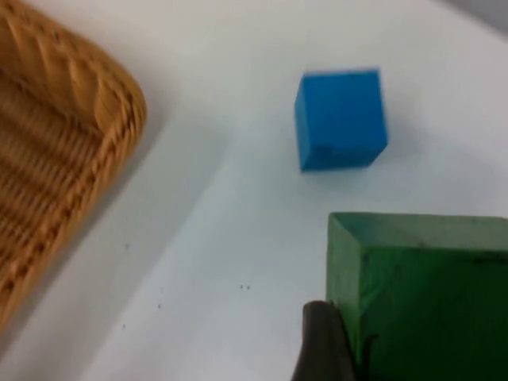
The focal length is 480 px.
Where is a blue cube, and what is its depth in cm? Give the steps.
Location: (341, 119)
Endpoints: (336, 71), (345, 167)
Span in pixels = √((345 − 336)² + (167 − 71)²) = 96 px
Actual span ≈ 6.5 cm
Depth = focal length × actual span ÷ span in pixels = 480 × 6.5 ÷ 96 = 32.5 cm
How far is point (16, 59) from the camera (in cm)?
32.7
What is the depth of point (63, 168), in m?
0.33
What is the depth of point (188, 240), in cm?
33.2
